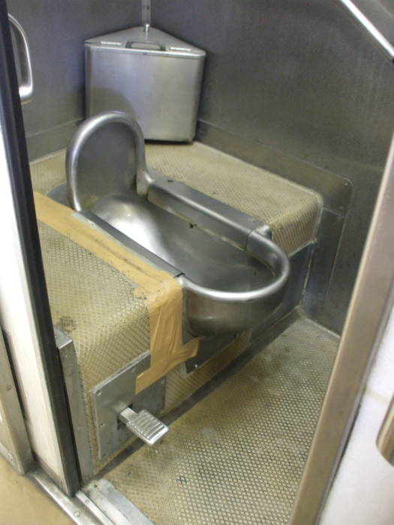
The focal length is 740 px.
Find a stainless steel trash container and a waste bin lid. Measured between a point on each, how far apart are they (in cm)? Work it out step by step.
Stainless steel trash container: at (146, 80), depth: about 221.2 cm
Waste bin lid: at (146, 43), depth: about 220.0 cm
Gap across the image: about 10.9 cm
Depth gap = 221.2 - 220.0 = 1.2 cm
Distance = sqrt(gap across the image^2 + depth gap^2) = sqrt(10.9^2 + 1.2^2) = 11.0 cm
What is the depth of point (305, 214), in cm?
210.9
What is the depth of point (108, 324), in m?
1.641
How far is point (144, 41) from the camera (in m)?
2.203
